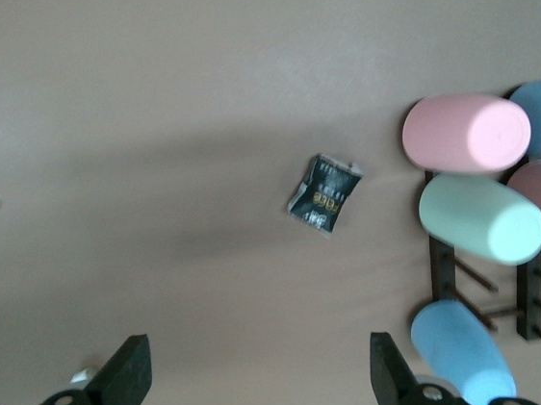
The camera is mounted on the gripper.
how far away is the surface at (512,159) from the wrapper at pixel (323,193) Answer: about 18 centimetres
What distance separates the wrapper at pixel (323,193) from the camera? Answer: about 39 centimetres
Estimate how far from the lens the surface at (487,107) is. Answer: about 28 centimetres
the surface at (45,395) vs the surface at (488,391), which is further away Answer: the surface at (45,395)
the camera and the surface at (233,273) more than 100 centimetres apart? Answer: no
